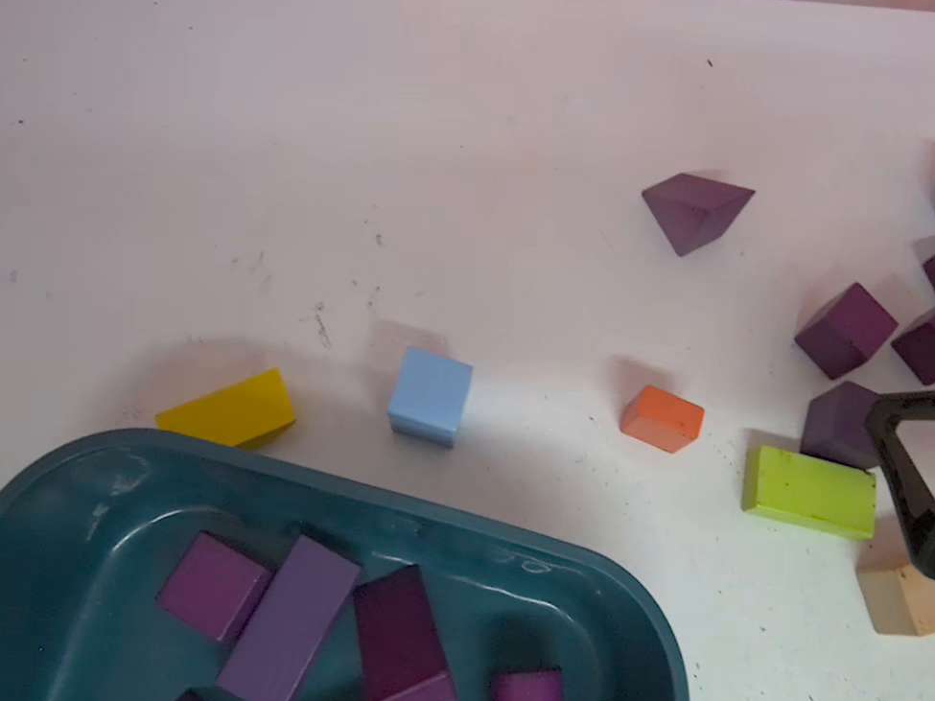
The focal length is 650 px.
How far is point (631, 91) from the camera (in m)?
0.373
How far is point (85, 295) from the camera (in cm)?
29.5
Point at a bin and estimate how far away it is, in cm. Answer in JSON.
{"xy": [49, 684], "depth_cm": 24.5}
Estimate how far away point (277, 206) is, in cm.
32.1
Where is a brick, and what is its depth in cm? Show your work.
Pixel: (404, 645)
Edges: (362, 660), (439, 637)
Size in pixels = sqrt((439 - 362)^2 + (660 - 637)^2) = 80 px
Real size: about 3.0 cm
Depth = focal length * real size / size in pixels = 650 * 3.0 / 80 = 24.4 cm
